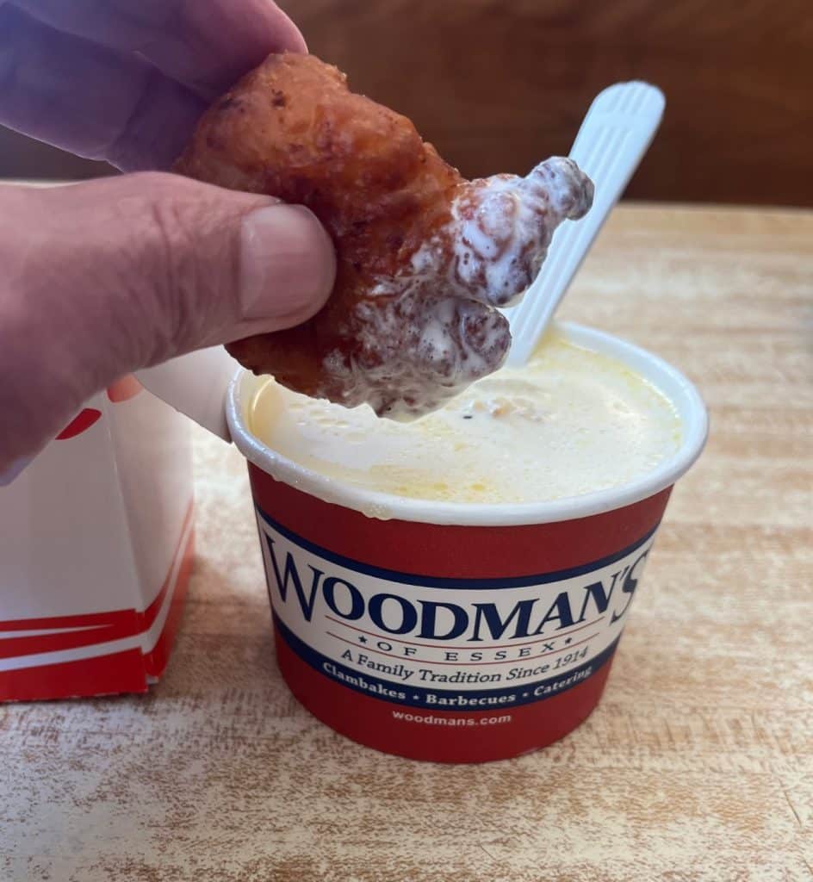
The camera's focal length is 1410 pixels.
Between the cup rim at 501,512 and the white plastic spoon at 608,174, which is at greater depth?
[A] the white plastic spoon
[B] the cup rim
A
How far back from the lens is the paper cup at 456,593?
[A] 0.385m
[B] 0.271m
B
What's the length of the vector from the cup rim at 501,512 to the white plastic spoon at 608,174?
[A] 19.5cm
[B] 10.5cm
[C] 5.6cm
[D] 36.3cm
B
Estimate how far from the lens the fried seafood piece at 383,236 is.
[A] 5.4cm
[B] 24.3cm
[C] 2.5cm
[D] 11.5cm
B
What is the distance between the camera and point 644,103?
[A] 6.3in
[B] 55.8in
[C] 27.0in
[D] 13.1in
D
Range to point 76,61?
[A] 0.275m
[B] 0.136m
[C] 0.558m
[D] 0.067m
A
